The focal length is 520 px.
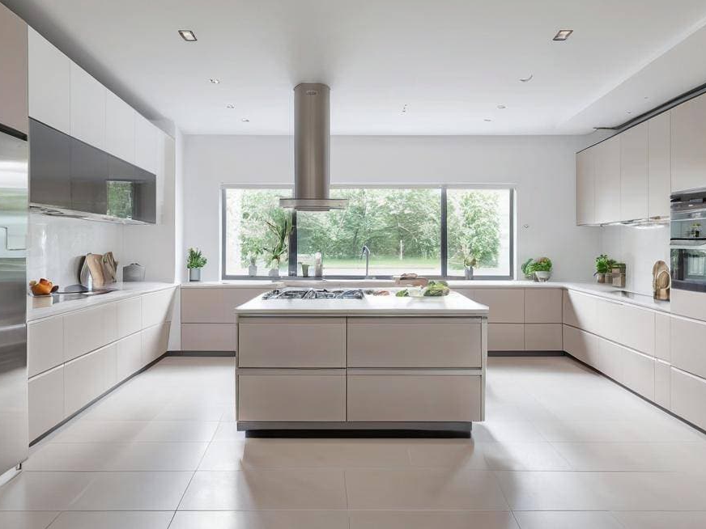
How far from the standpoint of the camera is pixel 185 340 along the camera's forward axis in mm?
5836

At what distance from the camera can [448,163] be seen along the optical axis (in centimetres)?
644

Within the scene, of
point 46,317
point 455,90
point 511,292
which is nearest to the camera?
point 46,317

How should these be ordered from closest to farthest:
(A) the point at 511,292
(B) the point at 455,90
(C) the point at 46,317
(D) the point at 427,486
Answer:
(D) the point at 427,486, (C) the point at 46,317, (B) the point at 455,90, (A) the point at 511,292

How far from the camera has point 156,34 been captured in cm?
336

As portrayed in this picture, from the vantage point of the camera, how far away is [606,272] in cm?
589

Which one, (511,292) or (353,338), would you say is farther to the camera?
(511,292)

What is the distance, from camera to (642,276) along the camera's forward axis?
17.5 ft

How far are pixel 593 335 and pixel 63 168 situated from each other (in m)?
4.82

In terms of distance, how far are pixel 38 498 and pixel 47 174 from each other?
6.31 ft

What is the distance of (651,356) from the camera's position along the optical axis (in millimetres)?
4027

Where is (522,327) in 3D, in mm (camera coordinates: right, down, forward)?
(1915, 705, 5868)

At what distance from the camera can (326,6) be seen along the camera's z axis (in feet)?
9.71

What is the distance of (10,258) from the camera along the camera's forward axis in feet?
8.50

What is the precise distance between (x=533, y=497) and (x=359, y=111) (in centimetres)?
387

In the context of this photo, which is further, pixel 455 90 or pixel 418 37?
pixel 455 90

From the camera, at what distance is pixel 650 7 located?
2.95 metres

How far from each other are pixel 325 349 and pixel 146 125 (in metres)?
3.19

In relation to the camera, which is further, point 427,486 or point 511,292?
point 511,292

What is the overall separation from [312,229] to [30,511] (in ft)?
14.9

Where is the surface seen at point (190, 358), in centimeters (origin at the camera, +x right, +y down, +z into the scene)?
(-179, 104, 574)

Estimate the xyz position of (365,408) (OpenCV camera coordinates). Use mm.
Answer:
(80, 924, 3345)

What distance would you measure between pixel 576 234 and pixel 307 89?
154 inches
